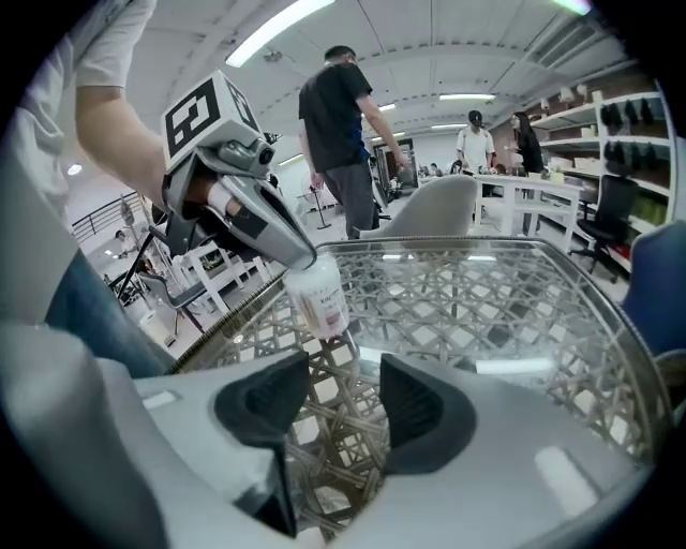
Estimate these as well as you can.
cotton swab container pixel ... 319,303
